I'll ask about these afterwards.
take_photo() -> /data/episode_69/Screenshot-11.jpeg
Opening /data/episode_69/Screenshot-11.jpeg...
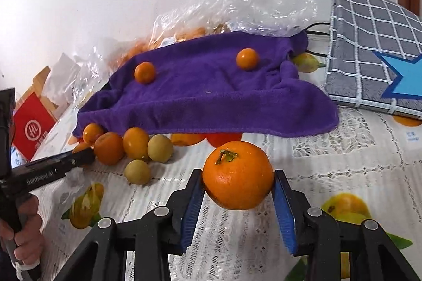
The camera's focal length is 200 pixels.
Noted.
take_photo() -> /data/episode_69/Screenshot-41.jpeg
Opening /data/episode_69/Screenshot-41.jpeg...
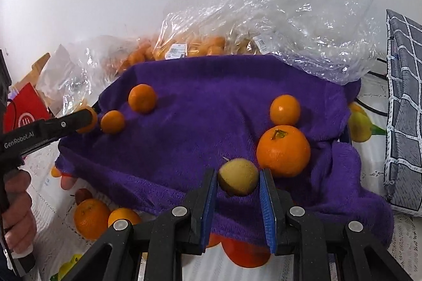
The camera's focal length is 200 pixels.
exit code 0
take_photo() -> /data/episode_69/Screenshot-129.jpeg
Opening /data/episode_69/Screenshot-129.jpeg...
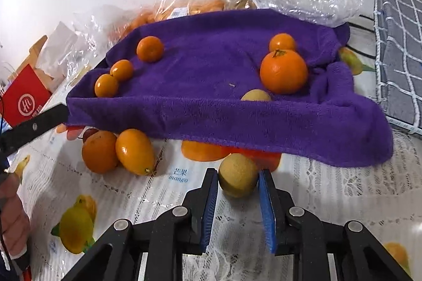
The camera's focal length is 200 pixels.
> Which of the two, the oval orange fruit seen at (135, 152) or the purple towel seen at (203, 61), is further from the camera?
purple towel
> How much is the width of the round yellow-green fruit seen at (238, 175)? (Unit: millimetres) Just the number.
24
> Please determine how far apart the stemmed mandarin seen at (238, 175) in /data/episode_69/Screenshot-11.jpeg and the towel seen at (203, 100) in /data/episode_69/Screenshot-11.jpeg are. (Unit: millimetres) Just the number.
106
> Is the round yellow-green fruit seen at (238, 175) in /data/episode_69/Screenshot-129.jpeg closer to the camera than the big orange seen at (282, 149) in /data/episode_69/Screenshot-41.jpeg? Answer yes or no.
Yes
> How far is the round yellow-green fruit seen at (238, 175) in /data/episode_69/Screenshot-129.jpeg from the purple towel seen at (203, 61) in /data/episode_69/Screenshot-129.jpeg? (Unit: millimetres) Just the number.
172
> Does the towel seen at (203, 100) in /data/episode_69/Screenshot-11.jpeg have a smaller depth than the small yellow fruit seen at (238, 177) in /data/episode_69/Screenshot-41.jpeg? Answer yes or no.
No
